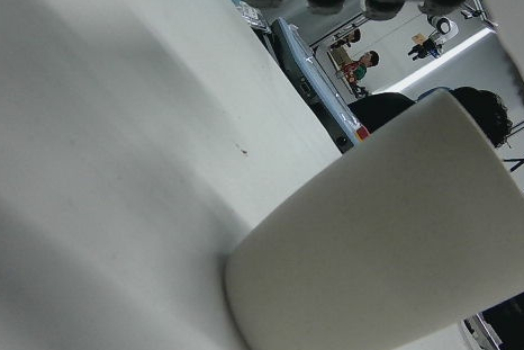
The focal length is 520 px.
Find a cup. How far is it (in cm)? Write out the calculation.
Location: (387, 270)
Opposite edges: (326, 167), (424, 336)
Span in the image = √((424 - 326)² + (336 - 167)²) = 195 px
Real span ≈ 6.4 cm
Distance = focal length · real span / span in the image = 520 · 6.4 / 195 = 17.1 cm
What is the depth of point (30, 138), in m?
0.140
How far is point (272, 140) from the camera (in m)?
0.386
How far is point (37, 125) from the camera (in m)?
0.146
